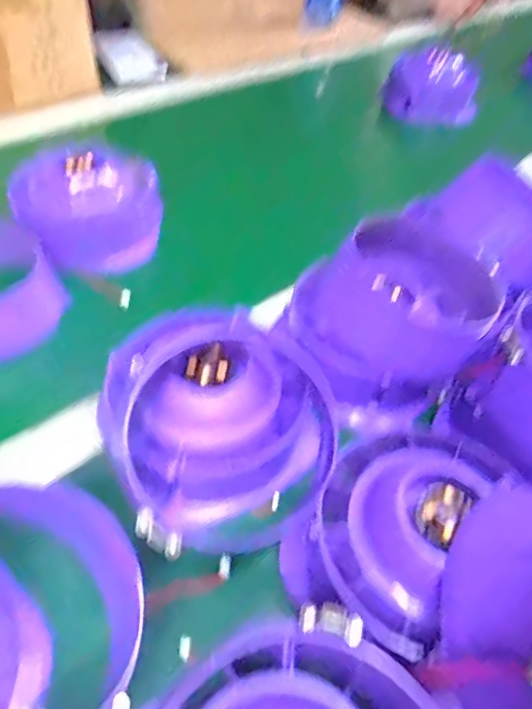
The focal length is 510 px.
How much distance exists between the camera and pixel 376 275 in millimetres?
376

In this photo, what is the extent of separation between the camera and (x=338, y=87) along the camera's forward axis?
0.99 metres

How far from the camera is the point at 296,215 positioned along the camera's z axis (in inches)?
52.07

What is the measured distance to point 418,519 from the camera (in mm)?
260

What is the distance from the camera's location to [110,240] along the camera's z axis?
46.3cm

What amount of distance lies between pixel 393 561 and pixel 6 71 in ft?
2.15

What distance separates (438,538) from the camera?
0.25 metres

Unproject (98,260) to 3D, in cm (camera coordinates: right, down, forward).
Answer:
(-15.4, -8.6, 46.4)

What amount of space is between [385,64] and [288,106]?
12.71 inches

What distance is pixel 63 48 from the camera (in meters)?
0.62

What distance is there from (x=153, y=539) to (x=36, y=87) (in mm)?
604

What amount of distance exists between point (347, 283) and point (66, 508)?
243 millimetres

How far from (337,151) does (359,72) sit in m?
0.19

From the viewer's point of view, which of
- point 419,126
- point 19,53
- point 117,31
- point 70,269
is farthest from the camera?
point 419,126

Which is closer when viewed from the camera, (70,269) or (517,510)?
(517,510)

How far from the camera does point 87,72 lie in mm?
659

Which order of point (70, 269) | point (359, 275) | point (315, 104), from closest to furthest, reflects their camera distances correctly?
point (359, 275), point (70, 269), point (315, 104)

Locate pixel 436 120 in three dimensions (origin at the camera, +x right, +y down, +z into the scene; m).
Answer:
(0.276, -0.380, 0.820)

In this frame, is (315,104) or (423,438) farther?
(315,104)

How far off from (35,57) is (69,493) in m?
0.57

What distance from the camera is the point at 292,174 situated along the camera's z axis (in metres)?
1.24

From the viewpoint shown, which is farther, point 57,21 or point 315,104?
point 315,104

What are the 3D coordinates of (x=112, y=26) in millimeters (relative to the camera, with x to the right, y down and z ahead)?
(-228, -487, 749)
